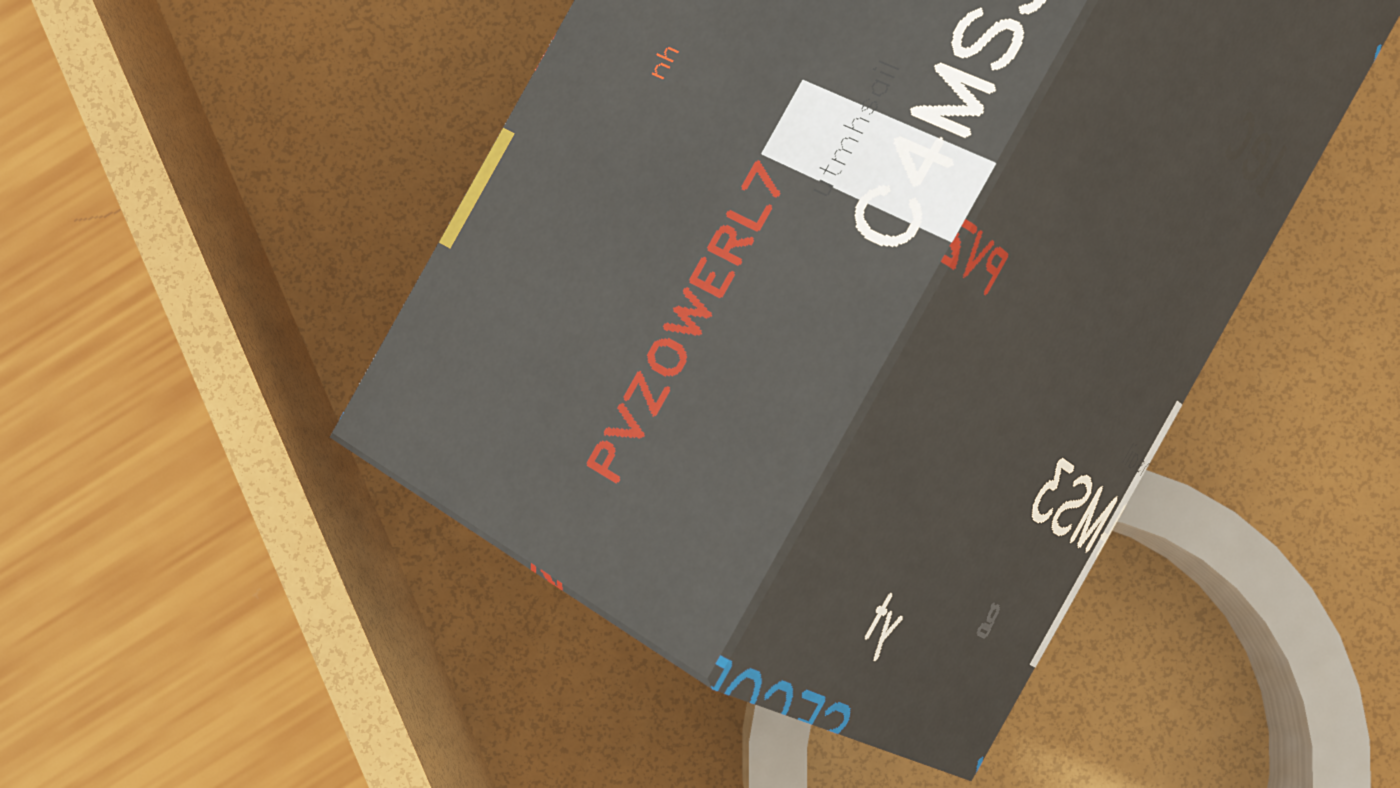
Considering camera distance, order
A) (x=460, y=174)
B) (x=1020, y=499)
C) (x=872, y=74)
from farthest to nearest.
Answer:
(x=460, y=174) → (x=1020, y=499) → (x=872, y=74)

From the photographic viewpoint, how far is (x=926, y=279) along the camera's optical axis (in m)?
0.26

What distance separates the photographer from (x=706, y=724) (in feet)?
1.19

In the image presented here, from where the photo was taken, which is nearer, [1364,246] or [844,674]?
[844,674]

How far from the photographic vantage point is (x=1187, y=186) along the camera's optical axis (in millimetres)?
292

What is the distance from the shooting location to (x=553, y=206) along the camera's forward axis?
28.8cm

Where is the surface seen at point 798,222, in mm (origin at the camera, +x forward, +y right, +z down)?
(269, 12, -20)

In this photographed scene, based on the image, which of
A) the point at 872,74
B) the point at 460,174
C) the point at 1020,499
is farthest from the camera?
the point at 460,174

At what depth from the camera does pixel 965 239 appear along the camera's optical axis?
0.26m

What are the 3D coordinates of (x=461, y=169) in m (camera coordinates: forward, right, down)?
(0.368, -0.038, -0.036)

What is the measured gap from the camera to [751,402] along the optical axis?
0.27 m

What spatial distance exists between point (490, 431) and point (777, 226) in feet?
0.15

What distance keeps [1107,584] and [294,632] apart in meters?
0.13

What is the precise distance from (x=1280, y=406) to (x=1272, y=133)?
3.01 inches

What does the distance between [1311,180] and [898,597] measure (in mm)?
132

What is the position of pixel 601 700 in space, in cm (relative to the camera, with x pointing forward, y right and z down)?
(36.3, -1.6, 4.9)

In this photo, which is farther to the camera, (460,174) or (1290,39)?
(460,174)

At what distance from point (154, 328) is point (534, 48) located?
76 millimetres

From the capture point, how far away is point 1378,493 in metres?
0.37

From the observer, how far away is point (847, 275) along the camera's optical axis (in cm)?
26.3

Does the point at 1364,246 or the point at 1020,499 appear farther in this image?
the point at 1364,246

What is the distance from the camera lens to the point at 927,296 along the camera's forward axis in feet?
0.84

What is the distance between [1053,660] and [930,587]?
0.283 feet
